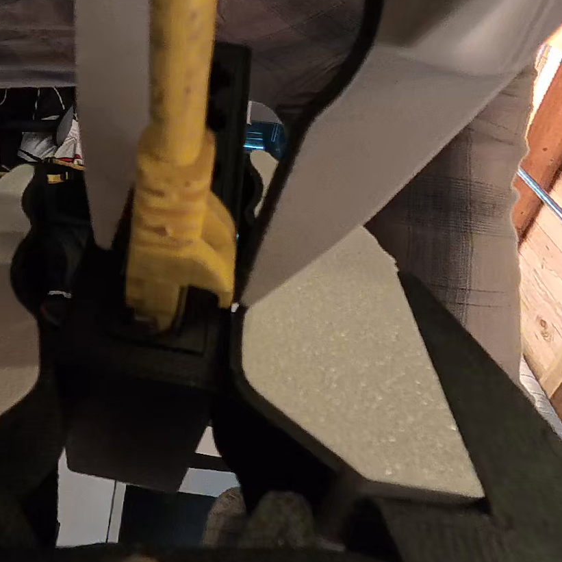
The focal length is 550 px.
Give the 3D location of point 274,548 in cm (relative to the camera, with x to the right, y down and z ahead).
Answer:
(-0.2, 2.5, 5.8)

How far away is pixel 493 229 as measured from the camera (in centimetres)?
32.3

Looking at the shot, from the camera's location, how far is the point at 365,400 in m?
0.078

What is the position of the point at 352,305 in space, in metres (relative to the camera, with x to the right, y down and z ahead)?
(0.009, 0.003, 0.091)

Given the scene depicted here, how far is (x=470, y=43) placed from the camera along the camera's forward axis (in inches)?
2.50

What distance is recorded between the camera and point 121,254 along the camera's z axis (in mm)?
80

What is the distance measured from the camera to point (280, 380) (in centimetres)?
7.7

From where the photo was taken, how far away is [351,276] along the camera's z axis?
0.097 metres

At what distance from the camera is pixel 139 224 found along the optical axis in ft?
0.215

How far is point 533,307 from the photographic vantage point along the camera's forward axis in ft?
14.122

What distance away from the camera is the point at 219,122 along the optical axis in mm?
98
